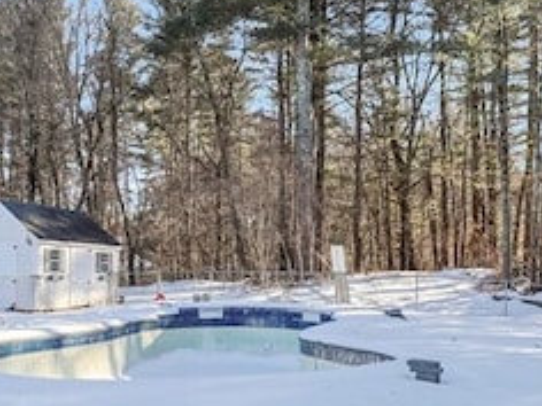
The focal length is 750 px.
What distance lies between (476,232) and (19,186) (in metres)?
17.3

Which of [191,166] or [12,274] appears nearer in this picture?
[12,274]

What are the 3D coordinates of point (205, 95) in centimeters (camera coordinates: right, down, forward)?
(-232, -363, 2588)

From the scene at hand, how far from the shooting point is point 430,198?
30.7 meters

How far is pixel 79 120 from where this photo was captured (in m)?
23.8

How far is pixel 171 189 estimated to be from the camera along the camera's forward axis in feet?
84.9

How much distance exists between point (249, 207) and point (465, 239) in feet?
43.4

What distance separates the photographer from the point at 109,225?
26226 mm

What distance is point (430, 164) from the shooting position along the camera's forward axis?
28.4 meters

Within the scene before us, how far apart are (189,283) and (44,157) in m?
6.62

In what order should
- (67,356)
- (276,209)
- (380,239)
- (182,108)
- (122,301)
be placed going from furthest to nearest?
(380,239) > (182,108) > (276,209) > (122,301) > (67,356)

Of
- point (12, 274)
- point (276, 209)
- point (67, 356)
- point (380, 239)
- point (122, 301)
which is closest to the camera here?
point (67, 356)

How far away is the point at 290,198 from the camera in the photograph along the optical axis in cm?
2077

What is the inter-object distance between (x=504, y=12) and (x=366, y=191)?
41.1 feet

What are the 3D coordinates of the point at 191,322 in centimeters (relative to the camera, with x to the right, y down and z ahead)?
(-153, 230, 1410)

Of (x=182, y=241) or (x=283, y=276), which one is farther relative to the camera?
(x=182, y=241)

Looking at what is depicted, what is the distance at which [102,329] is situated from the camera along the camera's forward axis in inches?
441

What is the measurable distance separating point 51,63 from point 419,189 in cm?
1529

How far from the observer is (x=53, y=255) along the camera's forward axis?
603 inches

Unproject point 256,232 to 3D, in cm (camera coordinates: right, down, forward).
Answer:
(-49, 90, 2165)

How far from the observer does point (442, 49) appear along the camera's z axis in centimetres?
2080

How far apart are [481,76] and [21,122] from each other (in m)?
13.3
